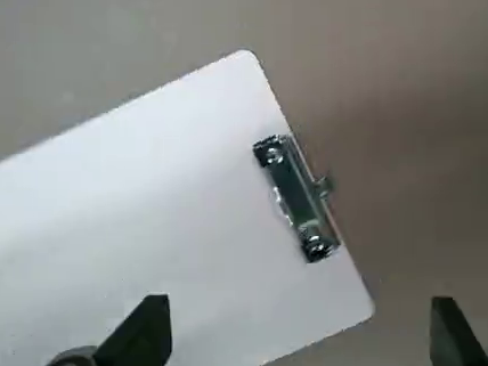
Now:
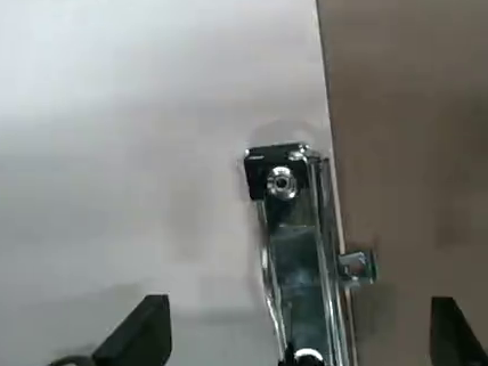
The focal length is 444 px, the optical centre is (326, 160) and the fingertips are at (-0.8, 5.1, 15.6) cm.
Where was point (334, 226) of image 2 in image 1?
[305, 170]
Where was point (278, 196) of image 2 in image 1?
[274, 162]
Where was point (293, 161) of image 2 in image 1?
[275, 143]
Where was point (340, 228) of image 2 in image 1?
[308, 170]
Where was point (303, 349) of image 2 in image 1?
[310, 234]
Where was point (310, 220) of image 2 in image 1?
[292, 169]
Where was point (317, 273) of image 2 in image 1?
[304, 194]
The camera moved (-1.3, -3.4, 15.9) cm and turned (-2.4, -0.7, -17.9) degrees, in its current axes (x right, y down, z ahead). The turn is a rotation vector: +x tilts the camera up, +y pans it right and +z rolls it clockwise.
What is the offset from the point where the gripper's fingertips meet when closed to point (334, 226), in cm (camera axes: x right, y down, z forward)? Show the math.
Match in image 1: (305, 170)
Lens distortion: small
Corrected for the turn = (305, 170) rotated by (2.4, 0.7, 17.9) degrees = (311, 146)
Disparity in y = 146 - 226 = -80 px
Pixels from centre = 146 - 160 = -14 px
Depth = (focal length × move down - pixels from centre × move ahead) / disparity = (444 × (-3.4) - (-14) × 15.9) / (-80) = (-1509.6 - (-222.6)) / (-80) = -1287 / (-80) = 16.1 cm
Right of the camera = (x - centre x) × depth / focal length = (334 - 326) × 16.1 / 444 = 0.3 cm
Down from the camera = (y - centre y) × depth / focal length = (226 - 160) × 16.1 / 444 = 2.4 cm
Offset = (right, down, depth) - fingertips = (0.3, 2.4, 16.1) - (-0.8, 5.1, 15.6) = (1.1, -2.7, 0.5) cm
Between the fingers? no
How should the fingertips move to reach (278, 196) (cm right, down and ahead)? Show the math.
Match in image 1: (274, 162)
Lens distortion: small
Corrected for the turn = (274, 162) rotated by (2.4, 0.7, 17.9) degrees = (284, 128)
Disparity in y = 128 - 196 = -68 px
Pixels from centre = 128 - 160 = -32 px
Depth = (focal length × move down - pixels from centre × move ahead) / disparity = (444 × (-3.4) - (-32) × 15.9) / (-68) = (-1509.6 - (-508.8)) / (-68) = -1000.8 / (-68) = 14.7 cm
Right of the camera = (x - centre x) × depth / focal length = (278 - 326) × 14.7 / 444 = -1.6 cm
Down from the camera = (y - centre y) × depth / focal length = (196 - 160) × 14.7 / 444 = 1.2 cm
Offset = (right, down, depth) - fingertips = (-1.6, 1.2, 14.7) - (-0.8, 5.1, 15.6) = (-0.8, -3.9, -0.9) cm
Between the fingers? no
